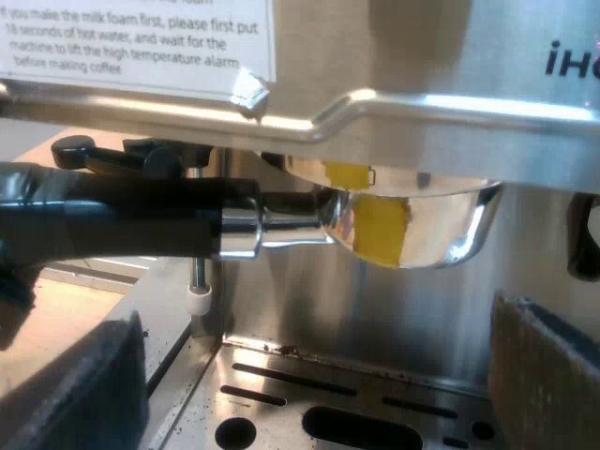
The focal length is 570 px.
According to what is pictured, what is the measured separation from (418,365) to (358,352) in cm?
3.2

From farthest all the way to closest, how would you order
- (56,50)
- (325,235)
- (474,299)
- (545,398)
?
(474,299)
(325,235)
(56,50)
(545,398)

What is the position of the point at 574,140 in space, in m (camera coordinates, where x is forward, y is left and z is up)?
(0.114, -0.053, 0.019)

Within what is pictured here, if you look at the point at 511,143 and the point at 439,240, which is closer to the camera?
the point at 511,143

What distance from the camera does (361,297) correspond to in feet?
0.955

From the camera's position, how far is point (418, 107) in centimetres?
11.7

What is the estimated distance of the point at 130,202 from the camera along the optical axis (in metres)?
0.181

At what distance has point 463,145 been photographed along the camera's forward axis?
0.121 metres

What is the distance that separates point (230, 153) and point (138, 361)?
0.171m

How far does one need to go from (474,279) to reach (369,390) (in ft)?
0.258

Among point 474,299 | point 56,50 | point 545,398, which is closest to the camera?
point 545,398

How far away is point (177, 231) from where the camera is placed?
183 millimetres

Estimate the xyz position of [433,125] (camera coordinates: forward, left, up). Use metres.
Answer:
(0.120, -0.026, 0.023)

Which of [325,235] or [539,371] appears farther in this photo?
[325,235]

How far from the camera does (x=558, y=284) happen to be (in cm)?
26.3

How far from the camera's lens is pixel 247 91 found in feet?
0.411

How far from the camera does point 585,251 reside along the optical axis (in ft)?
0.584

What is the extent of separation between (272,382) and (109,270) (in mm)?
184

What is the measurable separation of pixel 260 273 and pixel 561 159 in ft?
0.651

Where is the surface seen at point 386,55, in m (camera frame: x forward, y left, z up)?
(0.114, -0.016, 0.036)

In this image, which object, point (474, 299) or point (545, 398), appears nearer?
point (545, 398)

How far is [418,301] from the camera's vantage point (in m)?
0.285
